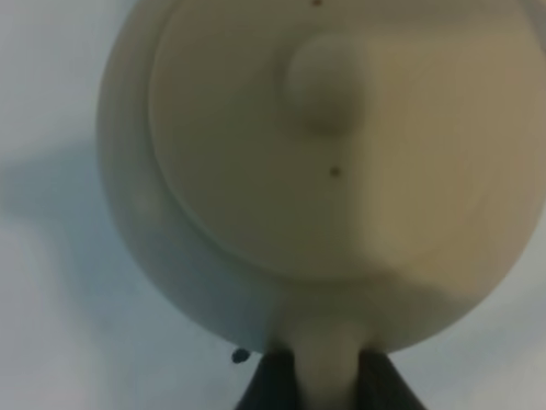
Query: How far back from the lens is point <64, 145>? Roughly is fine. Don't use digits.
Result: two hundred seventy-five millimetres
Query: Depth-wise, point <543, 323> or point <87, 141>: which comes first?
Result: point <543, 323>
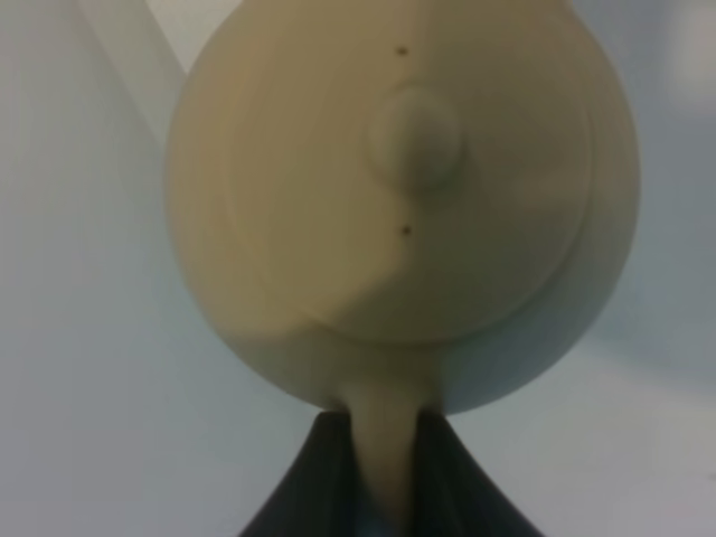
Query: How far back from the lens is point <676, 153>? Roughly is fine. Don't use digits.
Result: one hundred sixty-three millimetres
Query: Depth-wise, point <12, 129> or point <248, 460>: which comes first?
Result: point <12, 129>
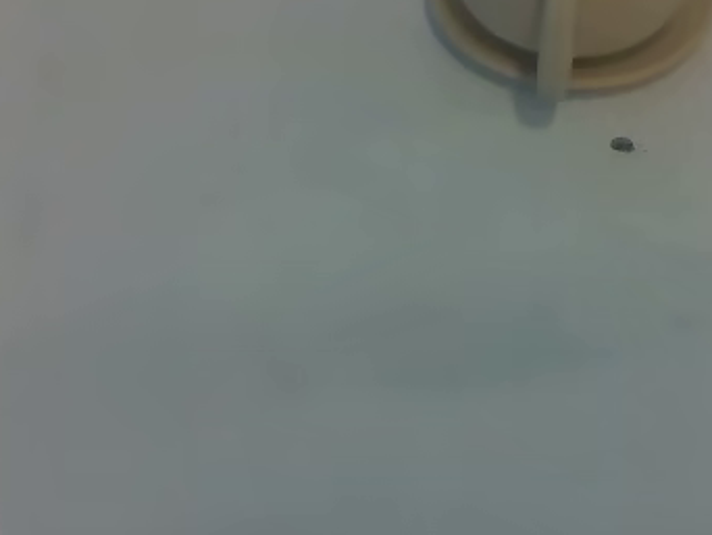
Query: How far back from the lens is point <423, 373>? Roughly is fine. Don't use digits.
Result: three hundred seventy-seven millimetres
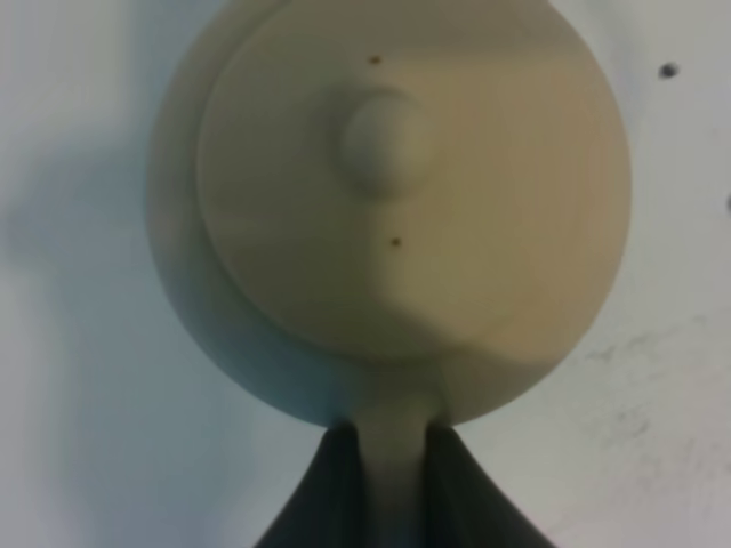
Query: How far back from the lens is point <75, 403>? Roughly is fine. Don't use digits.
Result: two hundred twenty-seven millimetres
